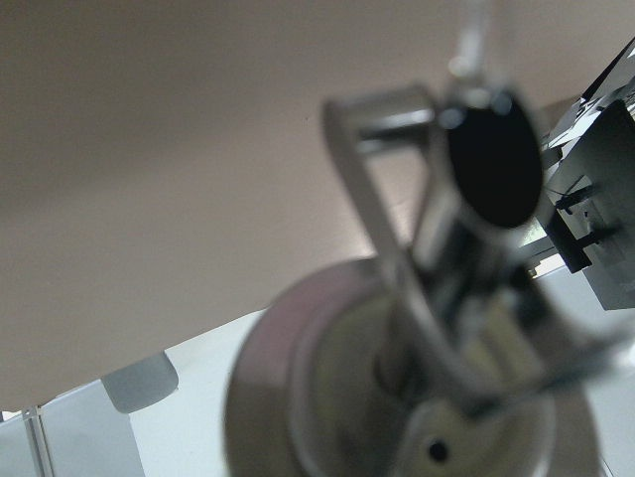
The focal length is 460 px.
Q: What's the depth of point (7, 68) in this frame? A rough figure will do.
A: 0.25 meters
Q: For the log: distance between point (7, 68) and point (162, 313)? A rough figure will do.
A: 0.63 meters
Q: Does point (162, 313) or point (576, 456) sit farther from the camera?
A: point (162, 313)
